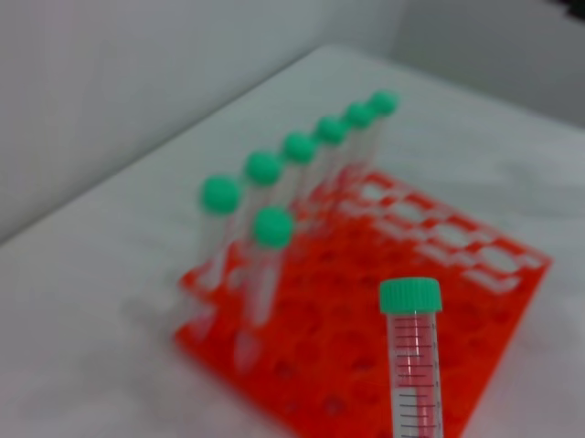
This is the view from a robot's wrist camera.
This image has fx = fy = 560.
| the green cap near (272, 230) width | 1.9cm |
